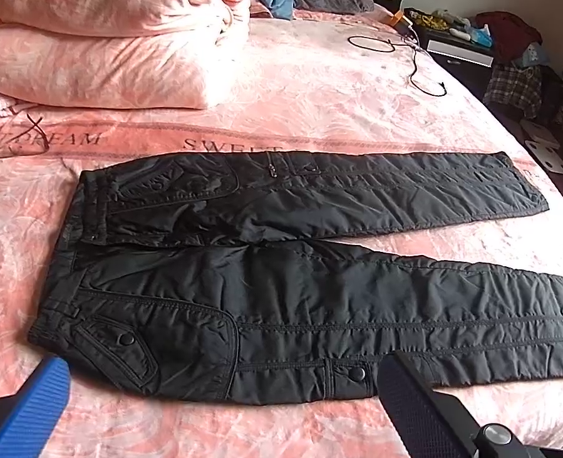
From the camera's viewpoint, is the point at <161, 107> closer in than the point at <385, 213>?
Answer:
no
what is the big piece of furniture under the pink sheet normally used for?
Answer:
it's a bed, used for sleeping or resting on.
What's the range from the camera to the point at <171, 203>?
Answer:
0.545 meters
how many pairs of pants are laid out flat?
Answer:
just one pair
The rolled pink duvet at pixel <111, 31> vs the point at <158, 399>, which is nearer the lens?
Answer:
the point at <158, 399>
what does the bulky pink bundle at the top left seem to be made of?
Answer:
it looks like soft, plush fabric.
